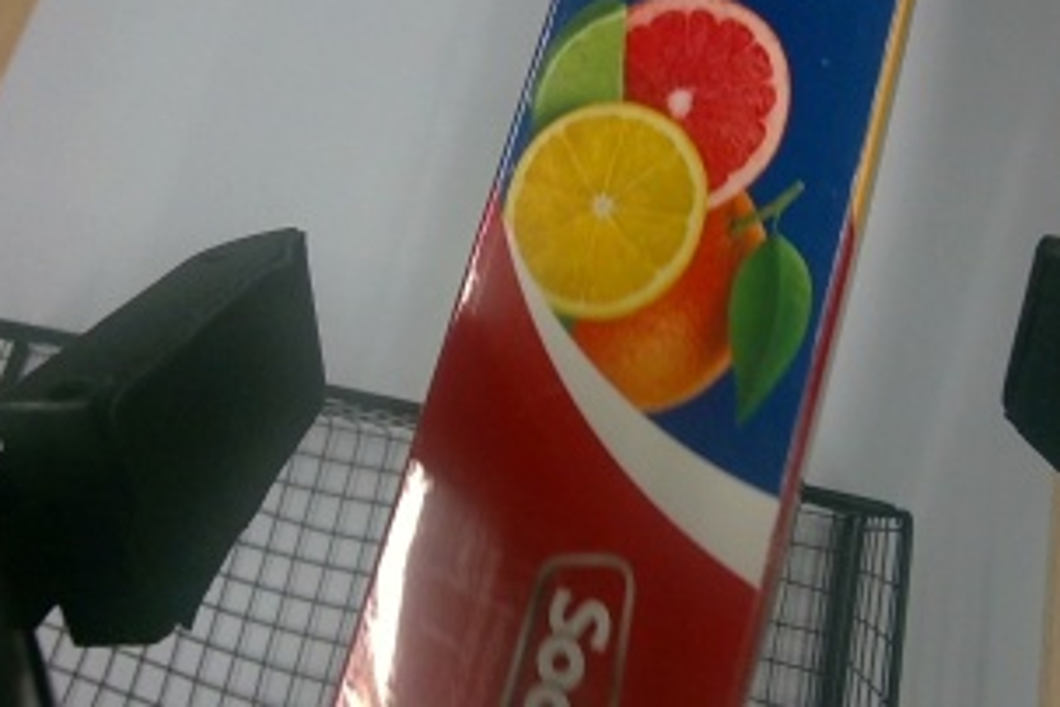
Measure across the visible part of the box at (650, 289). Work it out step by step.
Physical span ~ 4.7 cm
Edge pixels: (476, 243), (827, 336)
Span in pixels = sqrt((827 - 476)**2 + (336 - 243)**2) = 363 px
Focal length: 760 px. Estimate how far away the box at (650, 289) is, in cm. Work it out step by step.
Depth = focal length * physical span / span in pixels = 760 * 4.7 / 363 = 9.8 cm
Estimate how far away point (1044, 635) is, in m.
0.244
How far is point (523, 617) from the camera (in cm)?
9.0
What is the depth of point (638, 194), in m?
0.100
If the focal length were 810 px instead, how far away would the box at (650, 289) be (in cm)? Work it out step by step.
Depth = focal length * physical span / span in pixels = 810 * 4.7 / 363 = 10.5 cm
